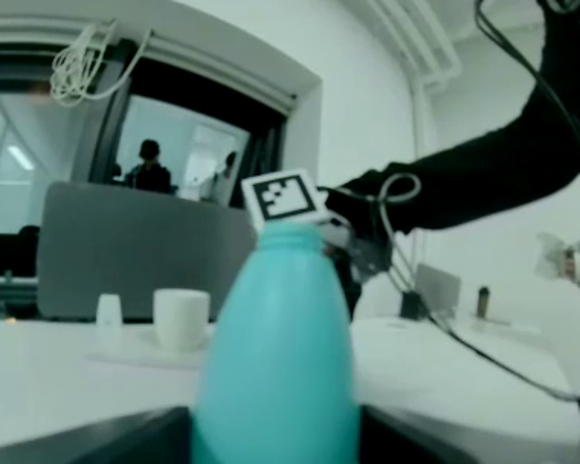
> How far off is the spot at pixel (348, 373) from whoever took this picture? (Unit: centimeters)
Around 6.7 centimetres.
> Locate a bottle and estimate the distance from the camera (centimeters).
(273, 393), 5.4 centimetres
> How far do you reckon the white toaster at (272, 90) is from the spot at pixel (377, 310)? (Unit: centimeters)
Not in frame.
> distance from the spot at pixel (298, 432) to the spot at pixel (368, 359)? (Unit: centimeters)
Around 32.6 centimetres.
